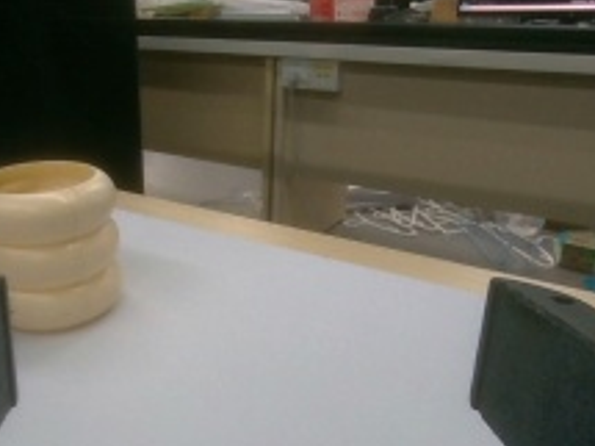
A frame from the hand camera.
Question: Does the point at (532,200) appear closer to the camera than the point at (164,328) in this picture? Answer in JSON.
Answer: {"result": false}

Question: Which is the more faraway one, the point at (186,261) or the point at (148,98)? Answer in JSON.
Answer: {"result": "point at (148,98)"}

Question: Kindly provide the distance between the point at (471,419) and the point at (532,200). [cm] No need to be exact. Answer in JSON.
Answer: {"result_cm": 143}

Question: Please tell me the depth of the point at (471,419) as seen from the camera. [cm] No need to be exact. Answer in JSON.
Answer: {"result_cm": 34}

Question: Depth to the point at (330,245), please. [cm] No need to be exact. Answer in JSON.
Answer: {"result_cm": 61}

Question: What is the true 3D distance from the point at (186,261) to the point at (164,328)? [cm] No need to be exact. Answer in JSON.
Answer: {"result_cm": 11}

